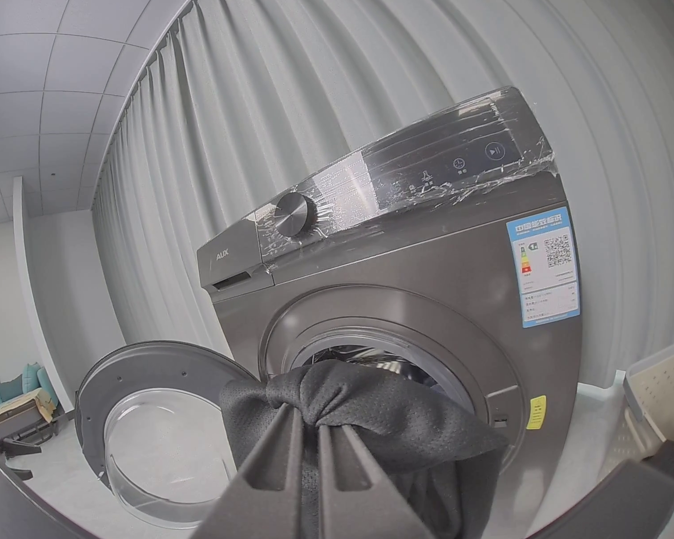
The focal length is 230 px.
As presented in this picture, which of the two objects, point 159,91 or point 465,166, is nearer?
point 465,166

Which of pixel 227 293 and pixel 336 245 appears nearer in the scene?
pixel 336 245

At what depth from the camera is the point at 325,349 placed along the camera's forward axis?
1.118 feet

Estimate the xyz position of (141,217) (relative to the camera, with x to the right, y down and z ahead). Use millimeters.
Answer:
(-1681, -483, 1559)

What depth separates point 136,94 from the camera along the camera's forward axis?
1404 millimetres

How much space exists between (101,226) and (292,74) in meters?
3.76

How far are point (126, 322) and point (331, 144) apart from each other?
3568 millimetres

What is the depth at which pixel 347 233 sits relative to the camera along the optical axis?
0.27 meters

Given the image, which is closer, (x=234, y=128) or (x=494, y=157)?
(x=494, y=157)

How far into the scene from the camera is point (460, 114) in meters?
0.20

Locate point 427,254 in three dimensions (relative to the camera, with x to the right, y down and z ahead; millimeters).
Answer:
(96, -16, 241)

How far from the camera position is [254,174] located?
3.225 ft

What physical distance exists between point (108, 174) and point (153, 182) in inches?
68.78

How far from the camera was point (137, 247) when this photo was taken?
5.595 ft

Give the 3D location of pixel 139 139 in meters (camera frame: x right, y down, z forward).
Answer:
(-1.684, -1.184, 1.422)

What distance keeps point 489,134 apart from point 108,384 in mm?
659

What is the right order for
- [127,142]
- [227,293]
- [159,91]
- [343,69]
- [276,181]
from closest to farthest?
[227,293], [343,69], [276,181], [159,91], [127,142]

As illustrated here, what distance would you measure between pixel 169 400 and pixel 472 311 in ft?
1.62

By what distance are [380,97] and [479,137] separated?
70.3 centimetres

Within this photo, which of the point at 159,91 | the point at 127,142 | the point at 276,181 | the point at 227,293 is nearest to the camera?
the point at 227,293

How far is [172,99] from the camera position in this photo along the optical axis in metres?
1.13

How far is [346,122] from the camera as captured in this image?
30.77 inches

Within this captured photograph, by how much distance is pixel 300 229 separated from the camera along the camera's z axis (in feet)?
0.93
